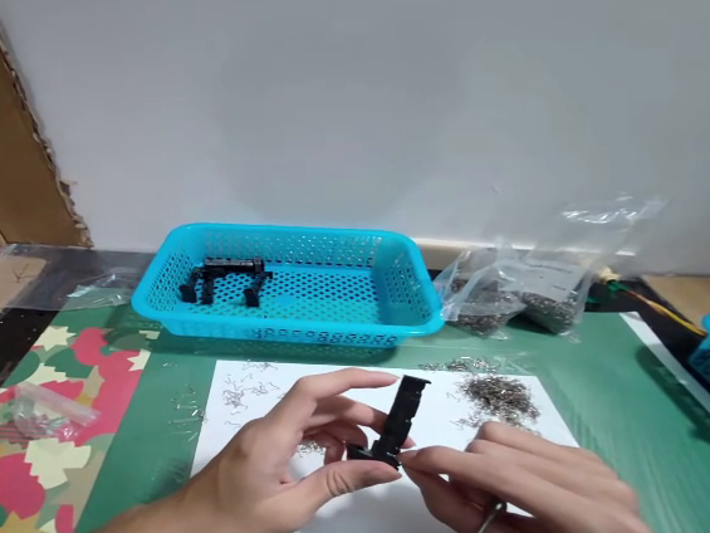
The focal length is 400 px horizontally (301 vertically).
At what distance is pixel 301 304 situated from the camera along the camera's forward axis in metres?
0.446

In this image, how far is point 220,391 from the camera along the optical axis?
319 mm

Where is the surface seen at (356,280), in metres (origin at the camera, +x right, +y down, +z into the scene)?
(0.000, 0.024, 0.506)

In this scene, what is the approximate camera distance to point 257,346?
375mm

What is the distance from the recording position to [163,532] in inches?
6.26

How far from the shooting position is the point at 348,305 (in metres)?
0.461

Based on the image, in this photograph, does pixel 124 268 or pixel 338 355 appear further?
pixel 124 268

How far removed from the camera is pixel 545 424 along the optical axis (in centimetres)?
35.8

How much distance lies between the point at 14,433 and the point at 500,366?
431 mm

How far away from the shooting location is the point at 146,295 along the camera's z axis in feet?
1.125

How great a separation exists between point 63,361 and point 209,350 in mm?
137

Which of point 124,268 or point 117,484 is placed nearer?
point 117,484

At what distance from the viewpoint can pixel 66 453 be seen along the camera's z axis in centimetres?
23.8

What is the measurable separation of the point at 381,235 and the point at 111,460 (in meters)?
0.411

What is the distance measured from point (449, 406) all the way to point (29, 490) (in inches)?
13.32

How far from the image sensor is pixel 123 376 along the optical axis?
12.23 inches

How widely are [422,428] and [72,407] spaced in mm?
293

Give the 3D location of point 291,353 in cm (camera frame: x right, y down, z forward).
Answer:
(-6.0, 11.2, 37.8)

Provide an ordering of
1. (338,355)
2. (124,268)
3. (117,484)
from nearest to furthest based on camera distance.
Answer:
(117,484)
(338,355)
(124,268)

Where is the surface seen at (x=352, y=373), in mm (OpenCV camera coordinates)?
(-1, 73, 204)

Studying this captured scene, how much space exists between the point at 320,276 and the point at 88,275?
0.282 m

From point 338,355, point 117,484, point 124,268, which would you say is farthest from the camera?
point 124,268
